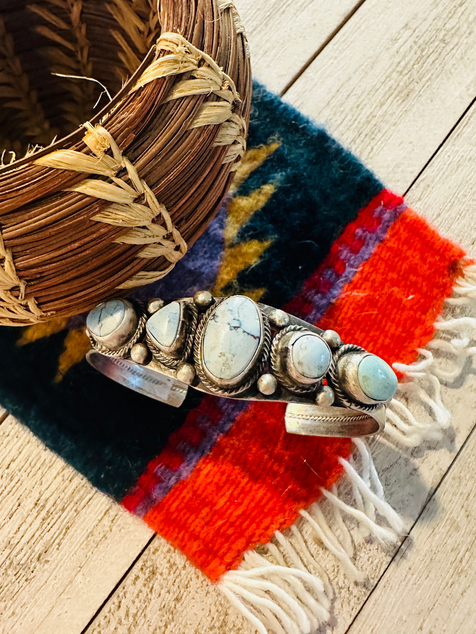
- est. distance the large oval turquoise stone @ column 231, row 337 to the silver bezel setting @ column 249, row 368: 7mm
- the large oval turquoise stone @ column 231, row 337 depth: 132mm
- the silver bezel setting @ column 249, row 368 range from camera: 132mm
- the round turquoise stone @ column 311, row 356 observed depth: 130mm
- real distance the spot at column 230, row 425 to the round turquoise stone @ column 311, row 356: 48mm
- lens-to-spot at column 409, row 67 distance: 197mm
